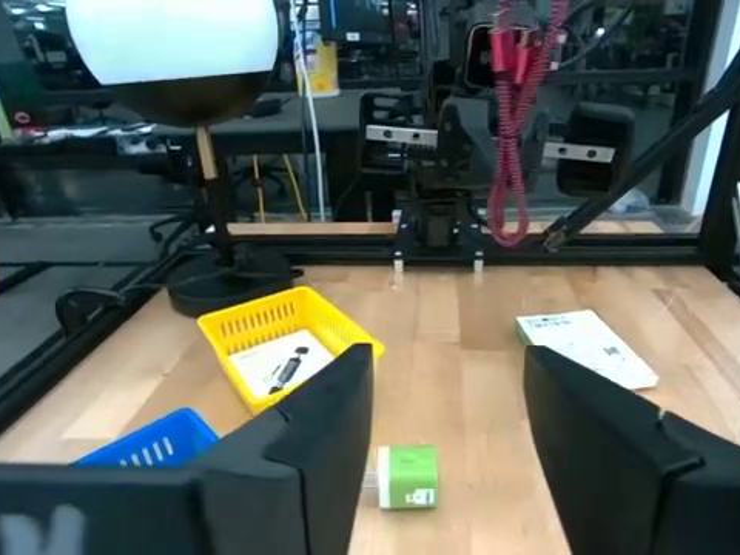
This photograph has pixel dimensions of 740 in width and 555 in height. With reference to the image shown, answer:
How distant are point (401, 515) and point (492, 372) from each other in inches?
6.98

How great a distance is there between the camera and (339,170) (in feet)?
3.309

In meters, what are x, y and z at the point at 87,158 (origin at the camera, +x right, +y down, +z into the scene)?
(-1.130, -0.478, 2.041)

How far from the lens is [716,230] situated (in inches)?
24.13

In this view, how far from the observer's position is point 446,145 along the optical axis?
0.331 meters

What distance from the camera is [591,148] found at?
334mm

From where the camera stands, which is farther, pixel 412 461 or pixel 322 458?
pixel 412 461

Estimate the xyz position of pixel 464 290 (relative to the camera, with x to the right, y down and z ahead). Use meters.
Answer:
(0.118, 0.016, 0.614)

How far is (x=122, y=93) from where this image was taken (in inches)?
19.81

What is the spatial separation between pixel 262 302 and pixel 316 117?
66.7cm

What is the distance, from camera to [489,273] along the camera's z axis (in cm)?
65.2

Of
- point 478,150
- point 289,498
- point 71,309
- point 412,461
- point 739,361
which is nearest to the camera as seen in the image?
point 289,498

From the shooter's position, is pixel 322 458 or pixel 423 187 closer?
pixel 322 458

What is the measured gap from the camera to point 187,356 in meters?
0.514

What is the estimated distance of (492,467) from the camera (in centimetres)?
35.7

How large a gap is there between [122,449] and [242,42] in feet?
1.283

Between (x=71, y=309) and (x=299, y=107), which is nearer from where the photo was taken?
(x=71, y=309)

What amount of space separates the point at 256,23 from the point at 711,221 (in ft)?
1.940

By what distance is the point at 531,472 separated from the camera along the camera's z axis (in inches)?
13.77

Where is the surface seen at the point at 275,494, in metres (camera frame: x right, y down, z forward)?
(-0.009, 0.021, 0.049)

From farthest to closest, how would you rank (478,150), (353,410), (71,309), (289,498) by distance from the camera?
(71,309) → (478,150) → (353,410) → (289,498)

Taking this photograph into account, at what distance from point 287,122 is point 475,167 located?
79.4 cm

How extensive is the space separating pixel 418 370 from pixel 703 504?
16.69 inches
